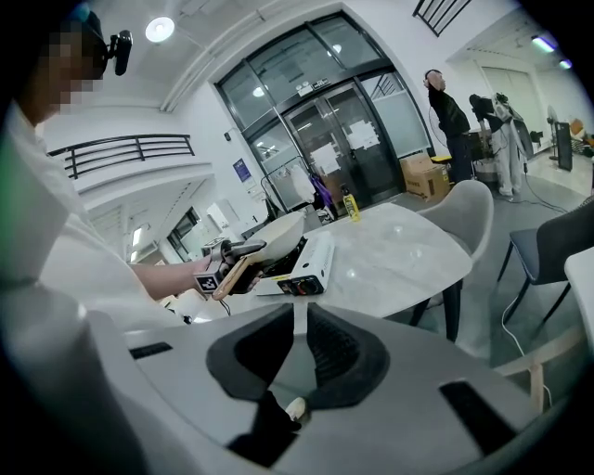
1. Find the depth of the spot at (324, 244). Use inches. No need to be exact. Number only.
19
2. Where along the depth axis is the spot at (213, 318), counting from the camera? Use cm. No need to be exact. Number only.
52
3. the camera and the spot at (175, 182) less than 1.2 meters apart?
Nope
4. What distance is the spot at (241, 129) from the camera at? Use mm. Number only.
2596
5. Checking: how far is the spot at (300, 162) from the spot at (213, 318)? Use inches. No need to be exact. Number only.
109
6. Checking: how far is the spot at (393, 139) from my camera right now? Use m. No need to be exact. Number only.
2.10
